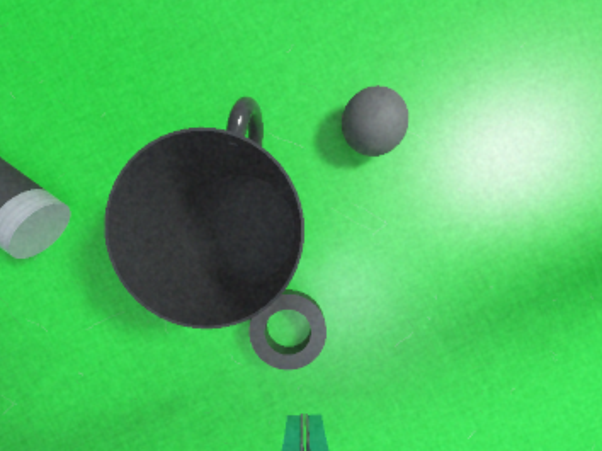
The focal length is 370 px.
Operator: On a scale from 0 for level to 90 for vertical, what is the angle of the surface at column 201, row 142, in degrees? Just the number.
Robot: 88
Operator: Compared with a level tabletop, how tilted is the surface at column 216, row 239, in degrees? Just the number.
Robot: 0
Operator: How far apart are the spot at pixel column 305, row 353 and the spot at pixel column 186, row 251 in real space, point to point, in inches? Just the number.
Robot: 4
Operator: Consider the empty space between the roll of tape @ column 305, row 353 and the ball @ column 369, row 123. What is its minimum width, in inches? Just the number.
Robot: 4
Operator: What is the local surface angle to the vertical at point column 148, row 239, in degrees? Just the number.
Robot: 3
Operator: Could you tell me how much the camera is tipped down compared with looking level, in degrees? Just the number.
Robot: 89
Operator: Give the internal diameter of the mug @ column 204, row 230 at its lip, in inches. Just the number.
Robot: 3
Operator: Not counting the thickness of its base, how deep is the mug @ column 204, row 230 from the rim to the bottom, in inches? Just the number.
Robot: 4
